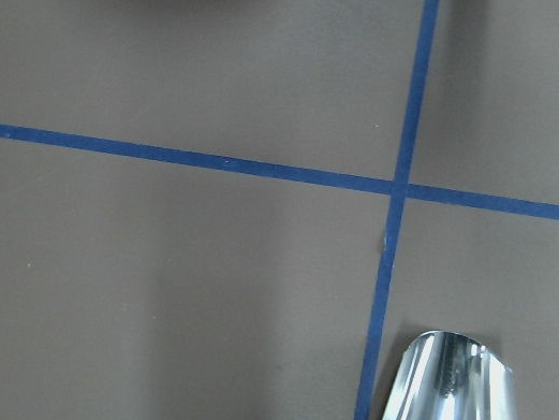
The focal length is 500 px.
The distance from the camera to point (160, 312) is 35.9 centimetres.
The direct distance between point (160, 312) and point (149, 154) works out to 11.5 centimetres.
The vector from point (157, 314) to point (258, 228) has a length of 9.7 centimetres.
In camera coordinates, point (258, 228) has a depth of 35.5 centimetres.
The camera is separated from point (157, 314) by 35.9 centimetres.
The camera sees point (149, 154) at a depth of 36.0 centimetres.
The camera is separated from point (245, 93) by 35.6 centimetres.
